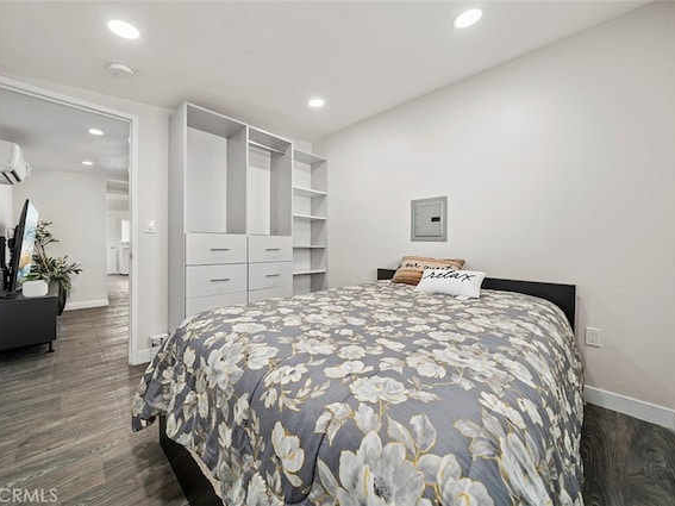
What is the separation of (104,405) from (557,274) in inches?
124

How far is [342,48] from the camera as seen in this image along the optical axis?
2074 millimetres

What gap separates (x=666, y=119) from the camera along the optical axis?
177 centimetres

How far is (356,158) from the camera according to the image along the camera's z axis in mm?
3429

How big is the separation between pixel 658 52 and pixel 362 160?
2.22 metres

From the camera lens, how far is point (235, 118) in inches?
123

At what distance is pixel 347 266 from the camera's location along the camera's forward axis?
3533mm

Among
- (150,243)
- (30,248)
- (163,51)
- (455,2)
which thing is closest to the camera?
(455,2)

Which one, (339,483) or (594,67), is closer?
(339,483)

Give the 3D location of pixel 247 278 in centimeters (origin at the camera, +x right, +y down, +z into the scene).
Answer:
(-88, 24, 291)

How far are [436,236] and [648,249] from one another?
131 cm

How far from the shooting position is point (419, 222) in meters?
2.86

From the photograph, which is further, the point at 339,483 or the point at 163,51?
the point at 163,51

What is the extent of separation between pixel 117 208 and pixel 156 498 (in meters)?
9.83

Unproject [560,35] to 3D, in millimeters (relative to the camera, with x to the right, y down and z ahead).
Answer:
(1463, -1438, 2061)

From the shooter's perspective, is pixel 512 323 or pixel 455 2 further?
pixel 455 2

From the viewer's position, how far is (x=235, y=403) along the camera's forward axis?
919mm

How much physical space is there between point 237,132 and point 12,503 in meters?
2.93

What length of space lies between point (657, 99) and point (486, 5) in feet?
3.67

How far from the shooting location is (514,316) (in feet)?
4.90

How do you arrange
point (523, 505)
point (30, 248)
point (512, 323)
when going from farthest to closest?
point (30, 248)
point (512, 323)
point (523, 505)

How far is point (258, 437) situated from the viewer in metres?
0.81

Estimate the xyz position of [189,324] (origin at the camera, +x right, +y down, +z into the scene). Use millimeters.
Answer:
(-692, 333, 1408)
